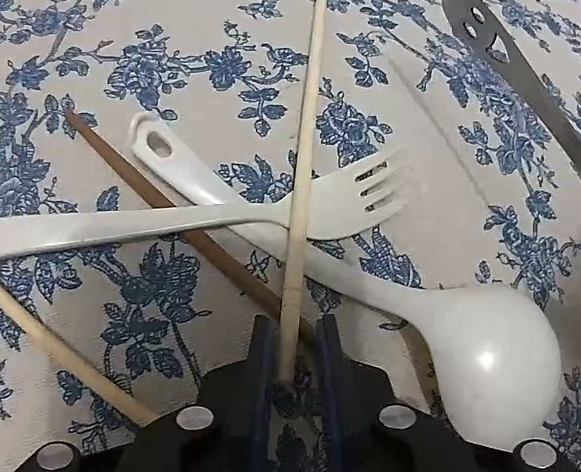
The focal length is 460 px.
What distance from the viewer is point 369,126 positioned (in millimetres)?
177

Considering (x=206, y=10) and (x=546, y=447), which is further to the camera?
(x=206, y=10)

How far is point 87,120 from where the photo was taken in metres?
0.156

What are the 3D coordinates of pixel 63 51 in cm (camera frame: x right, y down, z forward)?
(-9.9, -7.9, 16.9)

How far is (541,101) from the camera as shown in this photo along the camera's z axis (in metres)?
0.118

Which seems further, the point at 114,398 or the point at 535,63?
the point at 535,63

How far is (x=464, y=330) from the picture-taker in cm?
12.4

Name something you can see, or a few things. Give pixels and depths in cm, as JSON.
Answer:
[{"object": "pale chopstick", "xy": [306, 156], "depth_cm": 16.2}, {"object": "dark brown chopstick", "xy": [147, 186], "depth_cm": 14.7}, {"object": "white spoon", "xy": [474, 343], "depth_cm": 12.2}, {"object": "white fork", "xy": [177, 223], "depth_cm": 14.1}]

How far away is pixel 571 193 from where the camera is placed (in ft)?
0.601

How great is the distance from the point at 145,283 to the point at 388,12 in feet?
0.590

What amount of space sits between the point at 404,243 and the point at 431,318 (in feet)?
0.116

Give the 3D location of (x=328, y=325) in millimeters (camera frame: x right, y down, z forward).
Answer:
(10, 23, 117)

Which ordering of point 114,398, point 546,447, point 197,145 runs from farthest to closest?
1. point 197,145
2. point 114,398
3. point 546,447

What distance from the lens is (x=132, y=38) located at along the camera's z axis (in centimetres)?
17.7

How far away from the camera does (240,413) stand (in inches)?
3.42

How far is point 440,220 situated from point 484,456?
0.104 metres

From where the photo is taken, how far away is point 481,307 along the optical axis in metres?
0.128

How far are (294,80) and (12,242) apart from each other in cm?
12.5
